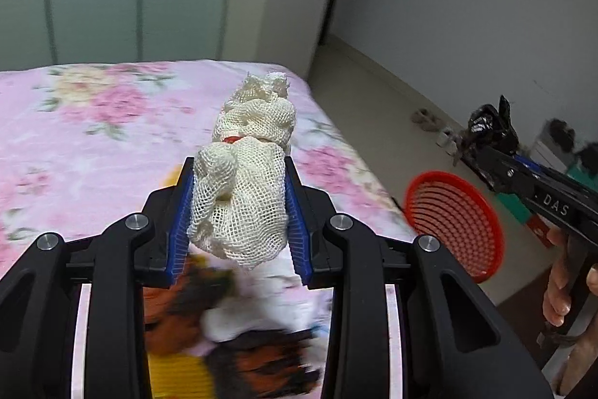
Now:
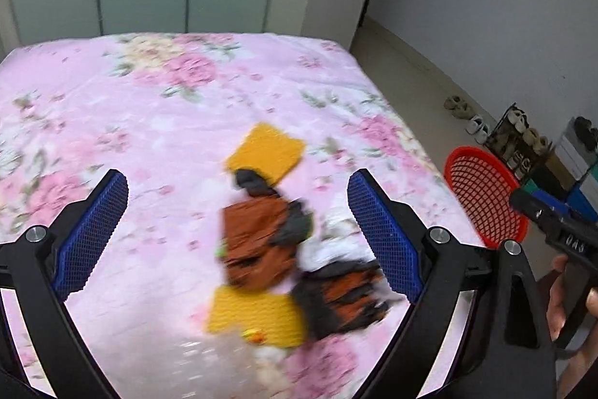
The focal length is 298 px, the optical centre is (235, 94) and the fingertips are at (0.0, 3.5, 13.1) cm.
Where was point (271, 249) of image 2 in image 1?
[169, 317]
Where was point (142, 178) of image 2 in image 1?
[55, 224]
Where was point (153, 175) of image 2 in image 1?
[67, 221]
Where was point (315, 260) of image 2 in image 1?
[225, 330]
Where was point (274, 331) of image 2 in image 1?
[187, 395]
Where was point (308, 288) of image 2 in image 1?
[219, 357]
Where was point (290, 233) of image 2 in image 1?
[192, 302]
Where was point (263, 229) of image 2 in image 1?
[160, 296]
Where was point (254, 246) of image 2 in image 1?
[151, 312]
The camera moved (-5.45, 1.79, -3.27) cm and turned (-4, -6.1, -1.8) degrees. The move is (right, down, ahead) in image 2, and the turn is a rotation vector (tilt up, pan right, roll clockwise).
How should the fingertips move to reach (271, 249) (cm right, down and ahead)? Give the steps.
Same point in image 1: (169, 317)
Lens distortion: too large to triangulate
Depth by eye: about 19.2 cm
Right of the camera: about 2.6 cm
Down from the camera: about 11.1 cm
Offset = (right, down, depth) - fingertips = (2.6, 11.1, 19.2) - (0.0, 3.5, 13.1) = (2.6, 7.6, 6.1) cm
If I closed now, would that point be between the fingertips? no
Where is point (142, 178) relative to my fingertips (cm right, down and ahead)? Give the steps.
Same point in image 1: (55, 224)
Lens distortion: too large to triangulate
Depth by eye: about 29.6 cm
Right of the camera: about -9.9 cm
Down from the camera: about 8.9 cm
Offset = (right, down, depth) - fingertips = (-9.9, 8.9, 29.6) - (0.0, 3.5, 13.1) = (-9.9, 5.4, 16.5) cm
If I closed now, would that point be between the fingertips? no
